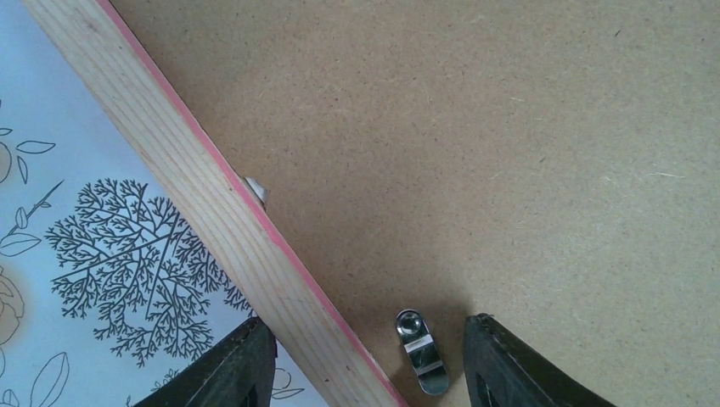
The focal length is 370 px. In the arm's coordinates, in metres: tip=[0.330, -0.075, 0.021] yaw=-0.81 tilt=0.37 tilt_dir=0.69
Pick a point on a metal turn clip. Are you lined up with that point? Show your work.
Metal turn clip: pixel (411, 326)
Going straight down, the gripper lands at: (367, 321)
Offset right in the picture ≈ 0.013 m
Offset up in the picture ≈ -0.001 m
Picture right, in the arm's axes = (cos(yaw), sin(yaw)) = (cos(-0.81), sin(-0.81)) = (0.689, -0.724)
Picture up, in the arm's axes = (-sin(yaw), cos(yaw)) = (0.724, 0.689)
Move = offset right * picture right + offset up * picture up = 0.013 * (0.689, -0.724) + (-0.001) * (0.724, 0.689) = (0.008, -0.010) m
Target = tip + move = (0.330, -0.075) + (0.008, -0.010) = (0.338, -0.085) m
Distance to move = sqrt(0.008^2 + (-0.010)^2) = 0.013 m
Lined up (within 0.02 m)? 0.013 < 0.02, so yes
